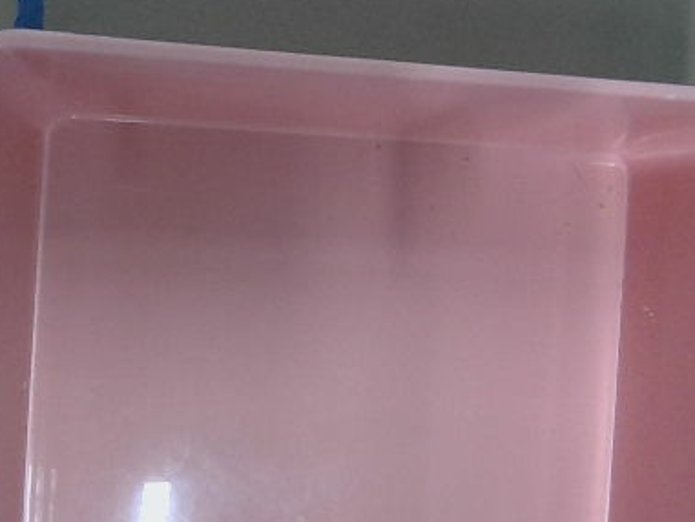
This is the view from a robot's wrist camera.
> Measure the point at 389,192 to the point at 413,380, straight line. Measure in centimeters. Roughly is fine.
Approx. 7 cm.
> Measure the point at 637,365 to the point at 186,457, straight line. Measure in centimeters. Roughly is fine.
Approx. 17 cm.
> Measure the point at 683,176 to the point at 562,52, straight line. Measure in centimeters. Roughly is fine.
Approx. 6 cm.
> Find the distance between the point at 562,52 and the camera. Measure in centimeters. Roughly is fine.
Approx. 33 cm.
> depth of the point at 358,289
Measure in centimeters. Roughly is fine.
Approx. 32 cm.
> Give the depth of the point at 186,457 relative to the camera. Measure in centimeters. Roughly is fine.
Approx. 31 cm.
